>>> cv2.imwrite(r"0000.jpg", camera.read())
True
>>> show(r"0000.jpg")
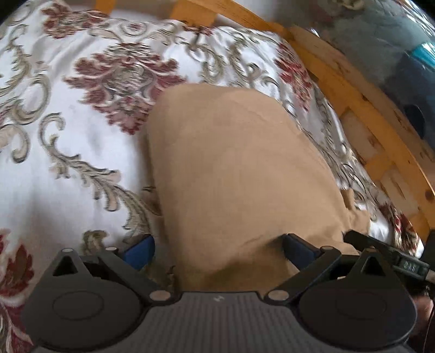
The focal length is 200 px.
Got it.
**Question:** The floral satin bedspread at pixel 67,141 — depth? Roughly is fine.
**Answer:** Depth: 14 centimetres.

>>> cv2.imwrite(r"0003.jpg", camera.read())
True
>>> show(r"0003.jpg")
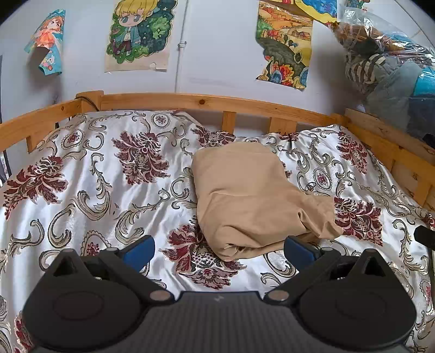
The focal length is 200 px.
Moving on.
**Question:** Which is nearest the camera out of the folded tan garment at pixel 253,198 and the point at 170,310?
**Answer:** The point at 170,310 is in front.

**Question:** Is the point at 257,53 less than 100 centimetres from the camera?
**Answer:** Yes

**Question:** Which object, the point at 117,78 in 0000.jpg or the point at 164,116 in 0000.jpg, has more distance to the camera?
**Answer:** It would be the point at 117,78 in 0000.jpg.

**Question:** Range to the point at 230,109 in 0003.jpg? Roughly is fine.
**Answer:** Maybe 70 centimetres.

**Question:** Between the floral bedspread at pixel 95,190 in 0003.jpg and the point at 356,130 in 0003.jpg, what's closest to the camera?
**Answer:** The closer one is the floral bedspread at pixel 95,190 in 0003.jpg.

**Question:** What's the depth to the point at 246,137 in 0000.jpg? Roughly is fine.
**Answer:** Around 16 centimetres.

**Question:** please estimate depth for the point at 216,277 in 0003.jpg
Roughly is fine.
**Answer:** I'd say 27 centimetres.

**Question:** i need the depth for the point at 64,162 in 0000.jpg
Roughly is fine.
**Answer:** Depth: 13 centimetres.

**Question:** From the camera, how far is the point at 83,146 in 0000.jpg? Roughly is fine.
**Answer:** 15 centimetres.

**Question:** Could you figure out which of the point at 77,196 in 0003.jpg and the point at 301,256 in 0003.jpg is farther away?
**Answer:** The point at 77,196 in 0003.jpg is further.

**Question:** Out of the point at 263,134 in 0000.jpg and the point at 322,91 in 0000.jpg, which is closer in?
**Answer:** The point at 263,134 in 0000.jpg, it seems.

